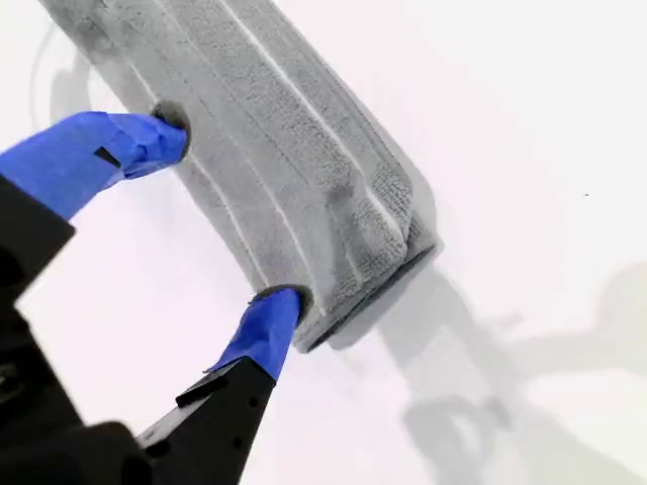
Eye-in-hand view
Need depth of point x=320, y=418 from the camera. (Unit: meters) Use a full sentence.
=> The camera sees point x=320, y=418 at a depth of 0.277 meters.
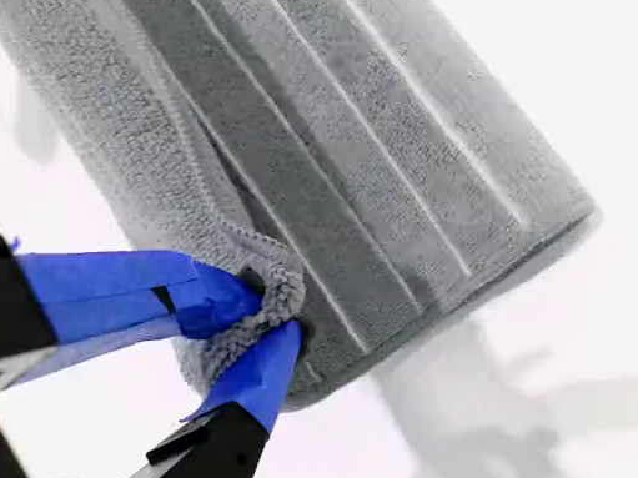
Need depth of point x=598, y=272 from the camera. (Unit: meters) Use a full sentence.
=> The camera sees point x=598, y=272 at a depth of 0.171 meters.
